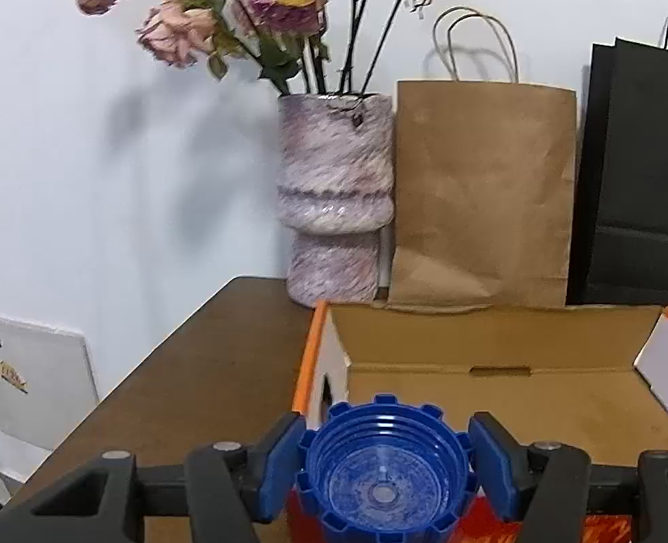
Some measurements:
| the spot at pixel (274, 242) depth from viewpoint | 71.7 centimetres |
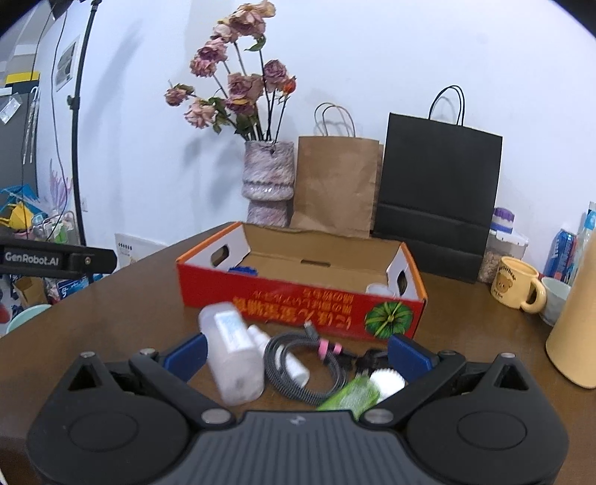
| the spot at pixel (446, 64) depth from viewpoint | 47.1 centimetres |
